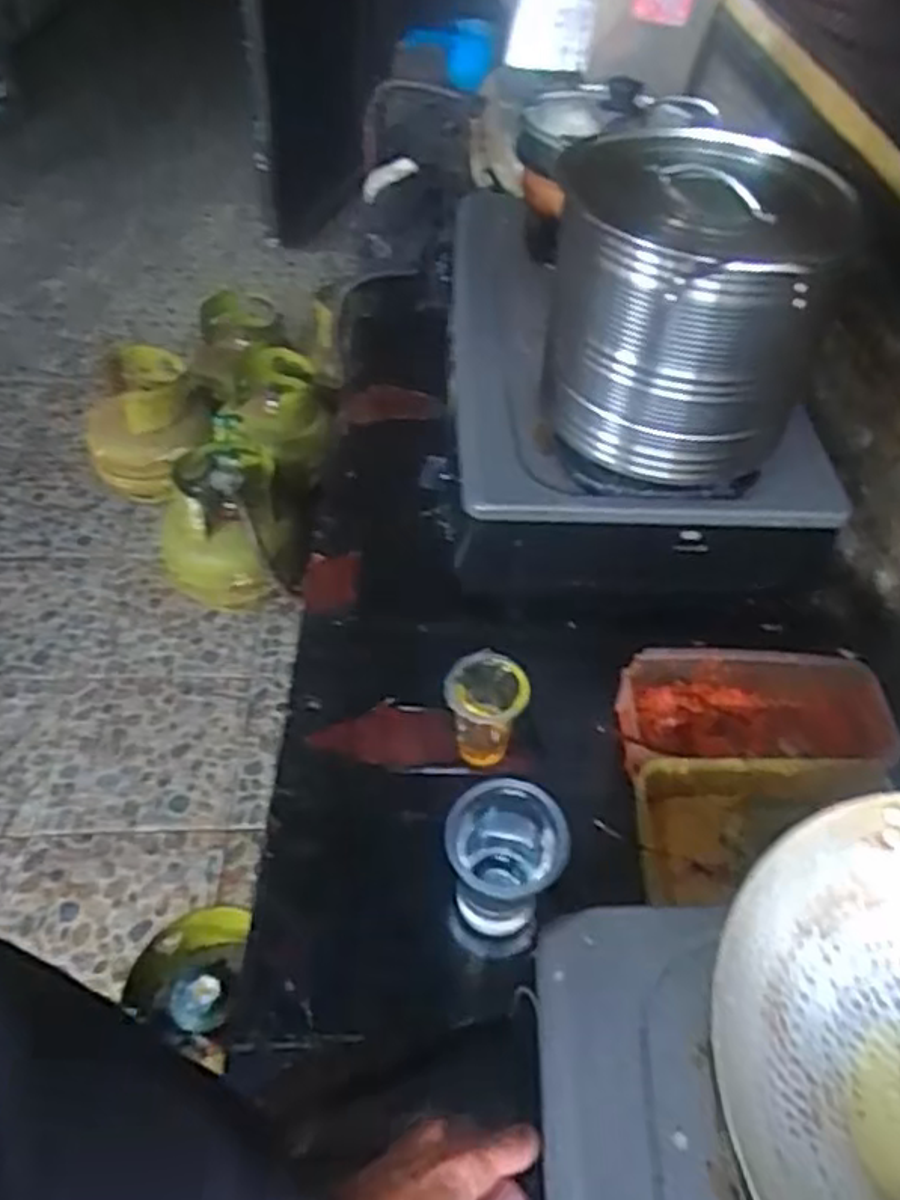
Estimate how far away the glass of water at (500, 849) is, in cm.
71.0
